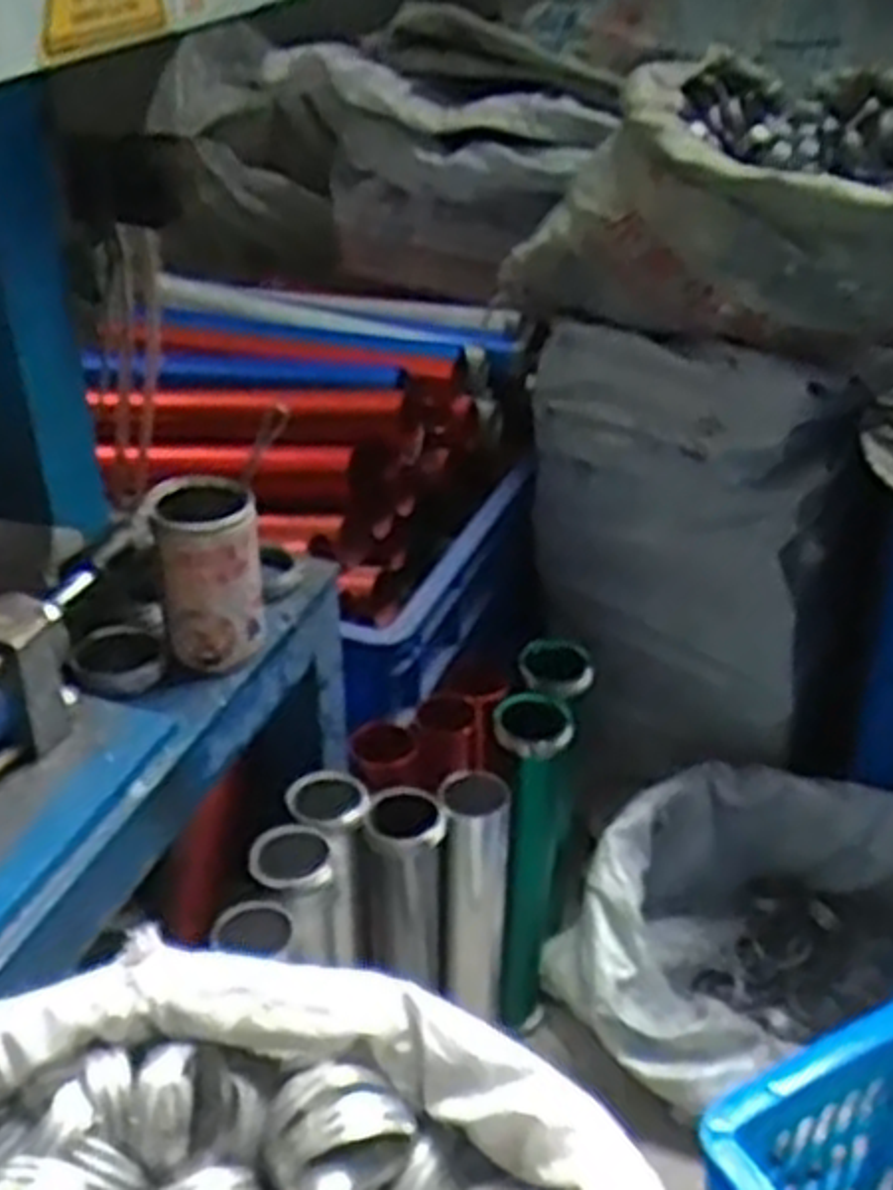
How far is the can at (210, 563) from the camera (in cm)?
81.9
